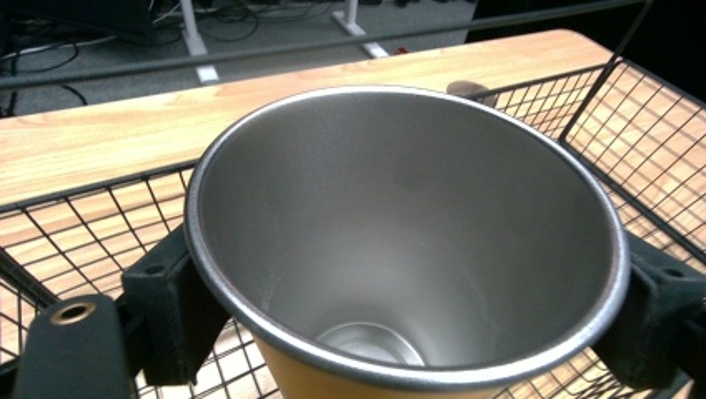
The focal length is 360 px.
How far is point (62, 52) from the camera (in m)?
1.363
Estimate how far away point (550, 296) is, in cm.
7.4
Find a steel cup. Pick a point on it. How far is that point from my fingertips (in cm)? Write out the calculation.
Where the fingertips would meet: at (384, 223), depth ≈ 11.4 cm
Steel cup: at (407, 241), depth ≈ 12.2 cm
Forward = object depth - fingertip depth = 12.2 - 11.4 = 0.8 cm
Right of the fingertips ≈ 0.9 cm
Down from the fingertips ≈ 0.7 cm
Total distance = √(forward² + right² + down²) = √(0.8² + 0.9² + 0.7²) = 1.4 cm
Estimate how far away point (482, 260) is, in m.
0.102
